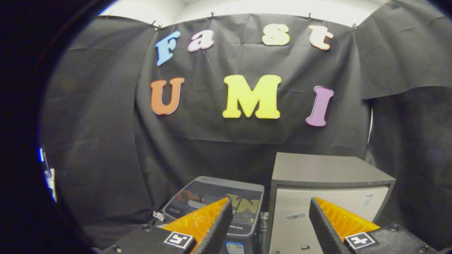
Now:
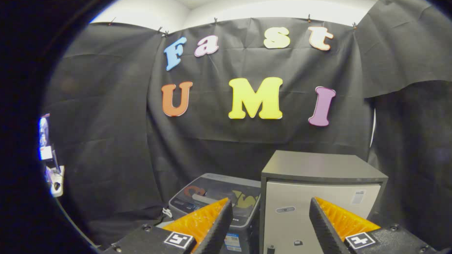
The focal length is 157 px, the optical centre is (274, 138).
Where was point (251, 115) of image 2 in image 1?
[247, 114]
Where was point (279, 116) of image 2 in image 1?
[277, 115]
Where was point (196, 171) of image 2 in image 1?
[187, 173]
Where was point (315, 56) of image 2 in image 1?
[315, 55]
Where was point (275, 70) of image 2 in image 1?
[273, 67]
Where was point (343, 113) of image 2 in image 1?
[341, 113]
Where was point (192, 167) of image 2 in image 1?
[183, 168]
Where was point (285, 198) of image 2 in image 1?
[296, 204]
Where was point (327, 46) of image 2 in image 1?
[327, 46]
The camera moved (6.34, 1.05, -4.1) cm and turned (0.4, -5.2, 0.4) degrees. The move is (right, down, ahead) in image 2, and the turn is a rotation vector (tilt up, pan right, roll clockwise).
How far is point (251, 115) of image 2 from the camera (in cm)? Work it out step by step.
Match in image 1: (247, 114)
Lens distortion: too large to triangulate
Estimated depth: about 99.1 cm
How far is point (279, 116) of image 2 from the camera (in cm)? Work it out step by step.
Match in image 1: (277, 115)
Lens distortion: too large to triangulate
Estimated depth: about 97.6 cm
